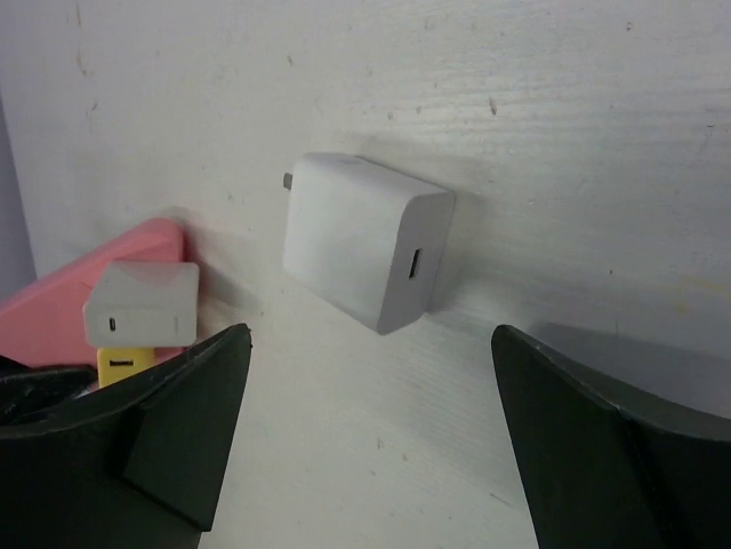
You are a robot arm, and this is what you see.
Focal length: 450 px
If a robot misplaced the yellow plug onto the white charger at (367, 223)'s location, which direction in the image fixes it, left or right?
Answer: left
Annotating this image, I draw a line starting at the gripper and ending at the yellow plug. Does it head right or left?
Answer: left
